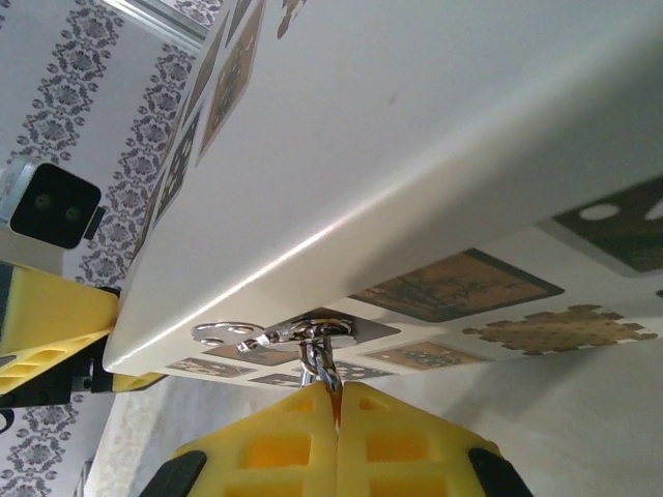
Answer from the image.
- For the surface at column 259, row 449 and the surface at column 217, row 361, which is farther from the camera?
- The surface at column 217, row 361, I'd say.
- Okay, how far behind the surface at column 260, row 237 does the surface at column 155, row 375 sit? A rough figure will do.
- Around 169mm, I think.
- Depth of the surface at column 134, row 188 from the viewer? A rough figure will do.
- Estimated at 678mm.
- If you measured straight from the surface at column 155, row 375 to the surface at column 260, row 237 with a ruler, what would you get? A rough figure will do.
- That's roughly 204mm.
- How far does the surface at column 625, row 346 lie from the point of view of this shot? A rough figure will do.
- 89mm, roughly.
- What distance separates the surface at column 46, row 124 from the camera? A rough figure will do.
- Looks like 615mm.
